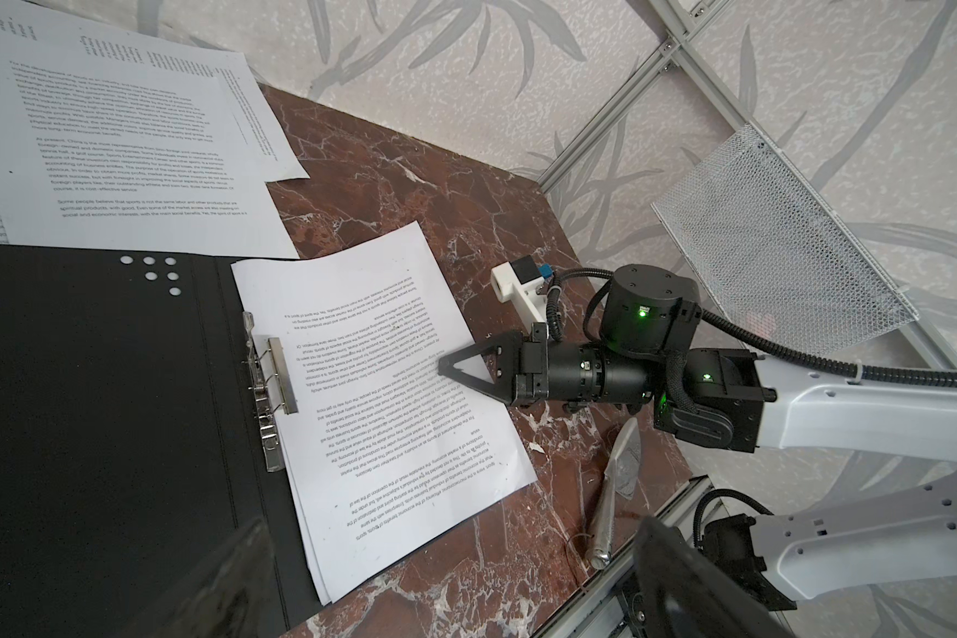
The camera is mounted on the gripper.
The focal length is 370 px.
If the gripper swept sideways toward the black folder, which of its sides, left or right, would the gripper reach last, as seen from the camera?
Left
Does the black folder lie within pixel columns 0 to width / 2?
Yes
